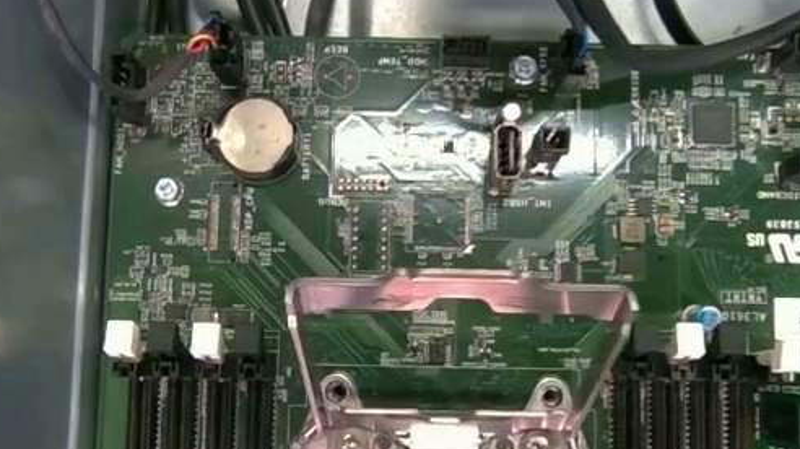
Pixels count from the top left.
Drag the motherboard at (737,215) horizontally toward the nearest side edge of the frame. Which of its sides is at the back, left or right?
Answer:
left
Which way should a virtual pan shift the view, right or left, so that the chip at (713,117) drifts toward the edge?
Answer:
left
